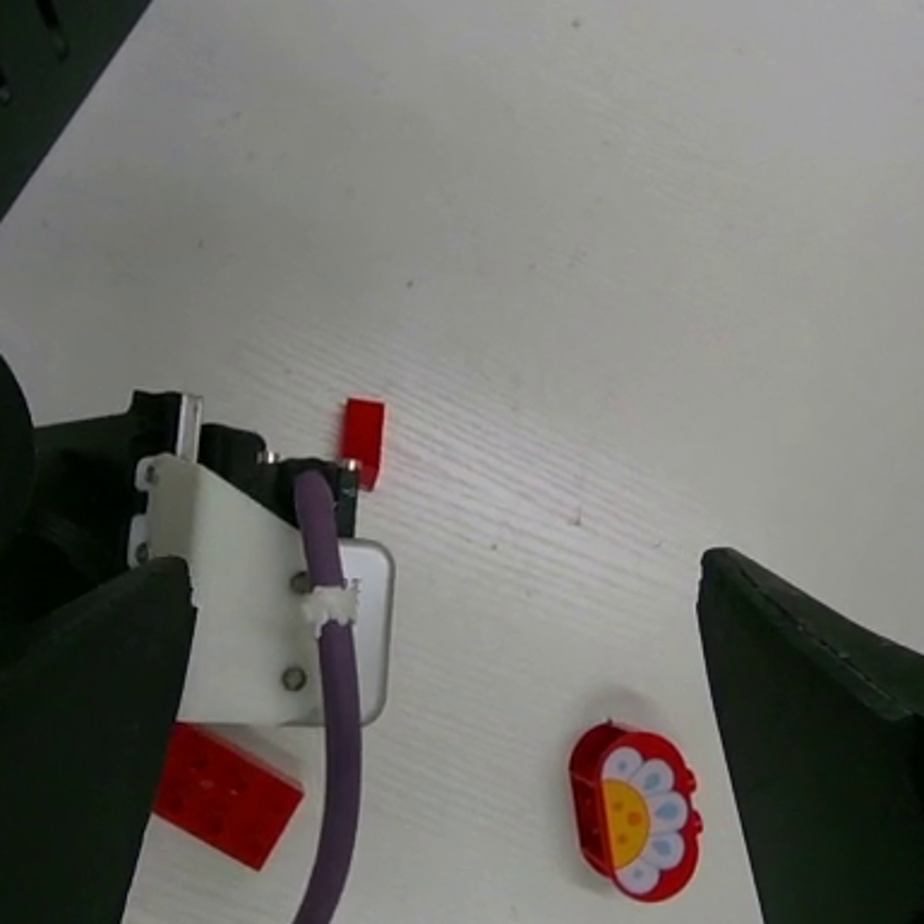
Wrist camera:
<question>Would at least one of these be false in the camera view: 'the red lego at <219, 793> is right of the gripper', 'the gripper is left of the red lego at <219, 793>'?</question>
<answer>yes</answer>
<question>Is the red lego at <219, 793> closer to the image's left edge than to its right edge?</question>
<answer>yes</answer>
